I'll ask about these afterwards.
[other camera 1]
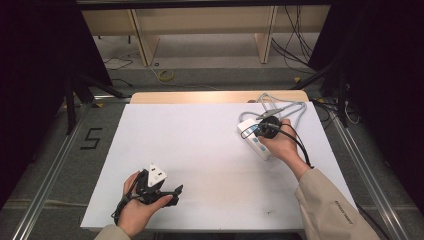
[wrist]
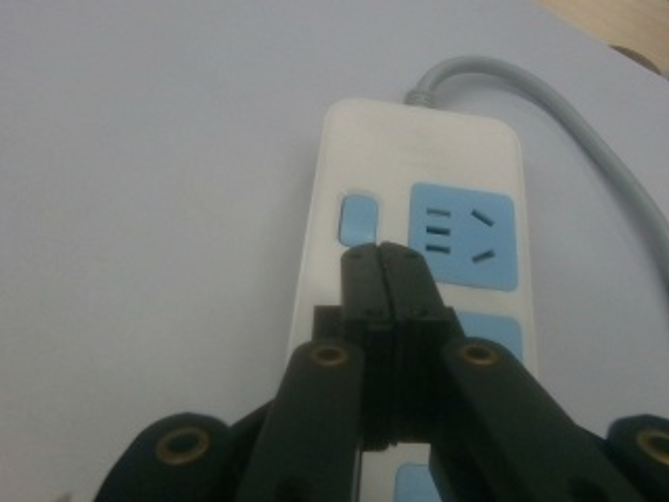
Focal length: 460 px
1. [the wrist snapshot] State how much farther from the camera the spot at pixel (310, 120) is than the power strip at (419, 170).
0.042 metres
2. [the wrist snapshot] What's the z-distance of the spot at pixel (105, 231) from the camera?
0.168 metres
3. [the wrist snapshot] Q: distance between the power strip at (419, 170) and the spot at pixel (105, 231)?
0.116 metres
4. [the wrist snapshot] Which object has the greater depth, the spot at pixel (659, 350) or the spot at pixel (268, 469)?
the spot at pixel (659, 350)
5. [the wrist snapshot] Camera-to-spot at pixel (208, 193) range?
0.177 metres
